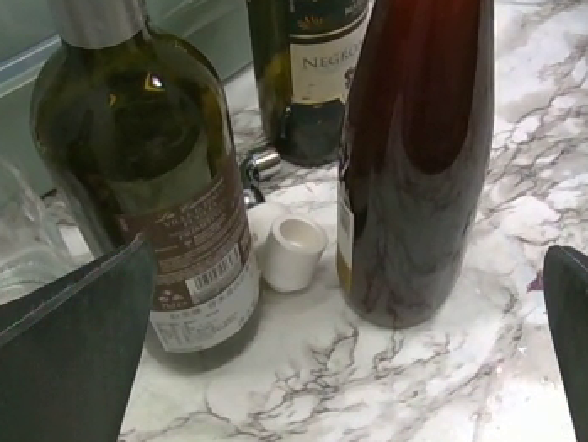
the spot at pixel (433,237) distance to camera:
32.4 cm
camera range to the spot at pixel (556,312):
13.6 cm
nearest to cam (the spot at pixel (275,80)|the spot at pixel (245,76)):
the spot at pixel (275,80)
